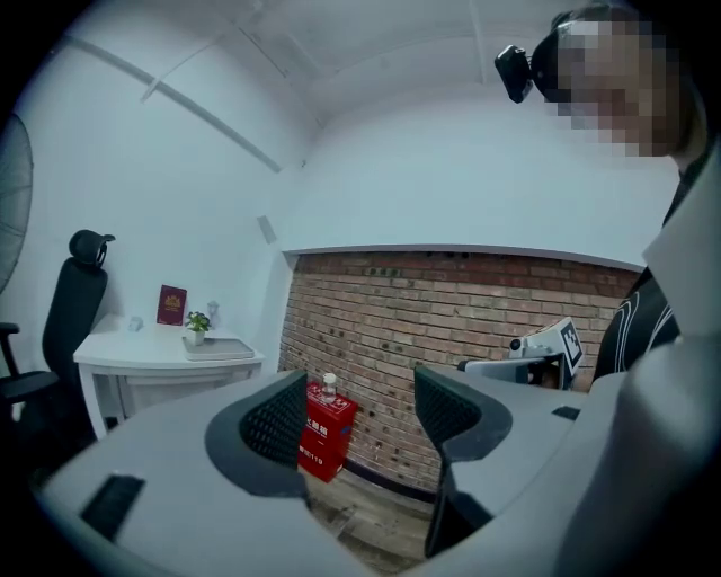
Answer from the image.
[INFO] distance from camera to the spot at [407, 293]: 34.4 in.
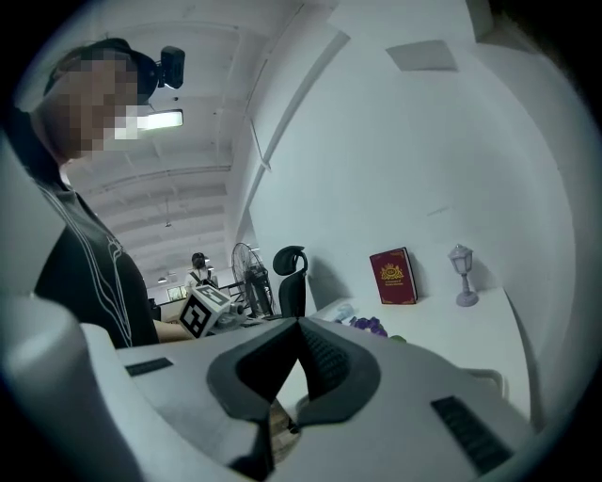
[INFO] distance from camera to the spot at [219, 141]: 79.5 in.
